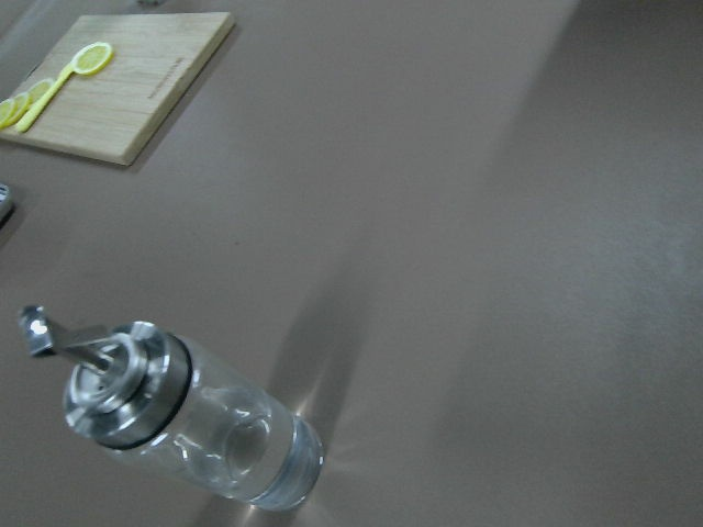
Checking: how far is point 130,266 from my camera right now (centimeters)? The depth of point 130,266 is 49.1 cm.
camera to point 437,101 distance pls
Answer in centimeters. From where the picture was taken, point 437,101 is about 46.0 cm away.
I want to know how far point 133,304 is from the camera. Answer in centimeters. Point 133,304 is at a depth of 46.4 cm.
Please report the distance between the lens and point 665,406. Answer in centimeters. From where the picture was taken, point 665,406 is about 28.1 cm away.
How much extra distance from the camera does point 81,286 have compared with point 243,466 (centimeters)? Point 81,286 is more remote from the camera than point 243,466 by 25.8 cm.
